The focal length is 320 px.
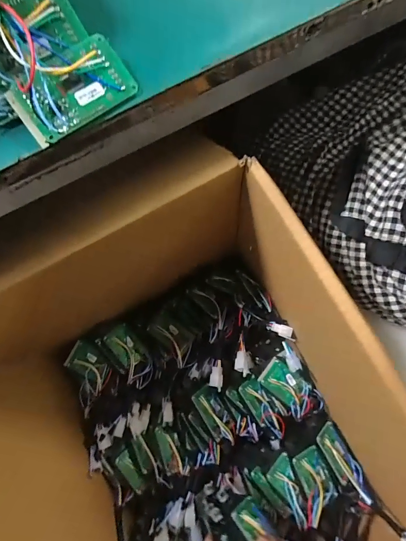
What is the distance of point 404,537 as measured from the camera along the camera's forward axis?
0.419 m

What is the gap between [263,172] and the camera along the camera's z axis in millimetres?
298

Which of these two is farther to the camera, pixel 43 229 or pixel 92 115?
pixel 43 229

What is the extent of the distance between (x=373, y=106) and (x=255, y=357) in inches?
17.18

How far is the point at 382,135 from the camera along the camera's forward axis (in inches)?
15.63

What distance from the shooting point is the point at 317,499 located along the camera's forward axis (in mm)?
477

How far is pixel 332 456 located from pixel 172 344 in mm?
304

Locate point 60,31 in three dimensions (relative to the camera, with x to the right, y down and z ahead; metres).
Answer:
(-0.100, -0.167, 0.219)

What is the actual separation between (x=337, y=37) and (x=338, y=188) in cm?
18.0

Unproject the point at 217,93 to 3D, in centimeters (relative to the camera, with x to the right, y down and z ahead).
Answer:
(1.2, -14.6, 25.8)

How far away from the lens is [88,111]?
0.729ft

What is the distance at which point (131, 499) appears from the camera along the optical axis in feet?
1.914

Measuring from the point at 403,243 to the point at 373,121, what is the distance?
0.694 ft

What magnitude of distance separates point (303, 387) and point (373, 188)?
0.333m

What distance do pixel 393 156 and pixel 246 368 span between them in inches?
14.38

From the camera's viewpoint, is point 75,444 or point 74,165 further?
point 75,444

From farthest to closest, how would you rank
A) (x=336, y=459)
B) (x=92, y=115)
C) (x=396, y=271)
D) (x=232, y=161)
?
(x=336, y=459) → (x=396, y=271) → (x=232, y=161) → (x=92, y=115)

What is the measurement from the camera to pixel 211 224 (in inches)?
23.98

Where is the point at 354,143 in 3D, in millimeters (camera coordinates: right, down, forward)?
(219, -183, 450)

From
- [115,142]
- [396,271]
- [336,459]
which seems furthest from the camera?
[336,459]

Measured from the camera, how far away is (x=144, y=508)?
0.574 metres

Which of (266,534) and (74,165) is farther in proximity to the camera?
(266,534)

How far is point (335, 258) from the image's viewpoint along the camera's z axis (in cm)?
41.9
